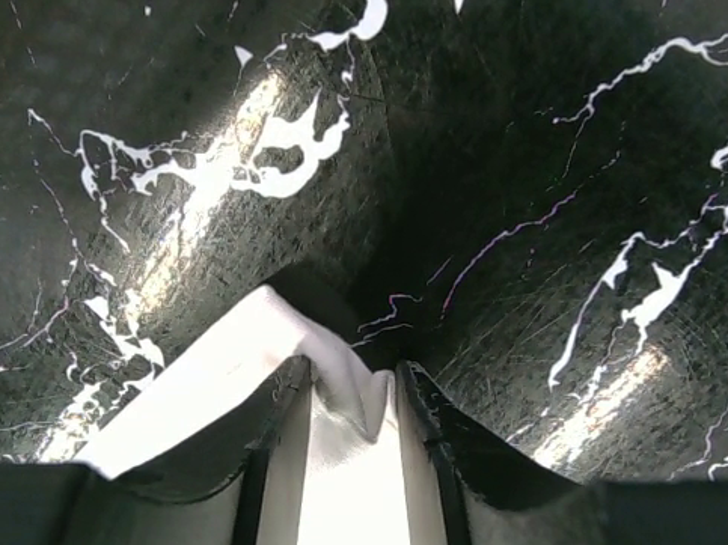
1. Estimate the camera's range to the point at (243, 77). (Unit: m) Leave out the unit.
0.130
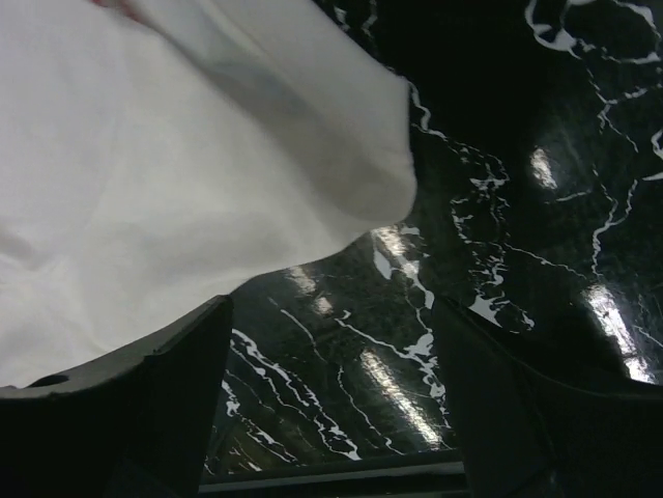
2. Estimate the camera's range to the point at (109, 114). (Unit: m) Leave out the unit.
0.181
